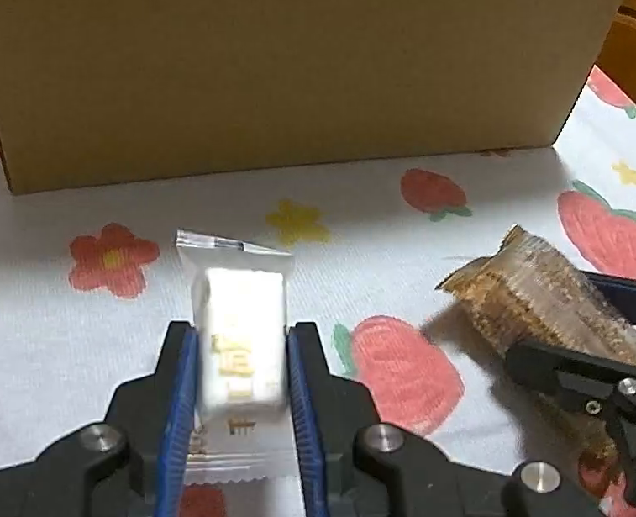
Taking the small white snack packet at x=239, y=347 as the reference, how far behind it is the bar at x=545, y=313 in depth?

2.2 in

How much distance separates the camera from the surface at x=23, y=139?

6.7 in

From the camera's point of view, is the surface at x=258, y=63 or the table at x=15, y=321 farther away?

The surface at x=258, y=63

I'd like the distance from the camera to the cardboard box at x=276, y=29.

6.8 in

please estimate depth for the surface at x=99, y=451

2.9 in

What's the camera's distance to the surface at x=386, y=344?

7.2 in

